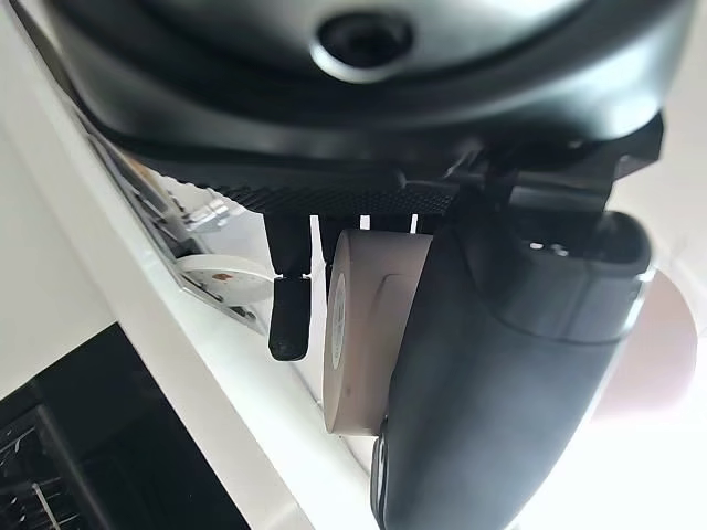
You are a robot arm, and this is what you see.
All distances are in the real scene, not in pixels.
Input: Quick check: how far is pixel (446, 509) from pixel (149, 66)?
Output: Approximately 3.9 in.
Input: Checking: how far is pixel (604, 234) from pixel (463, 157)?
Output: Approximately 1.0 in.
Input: What depth does the camera see pixel (446, 509) at?
Output: Approximately 3.0 in.
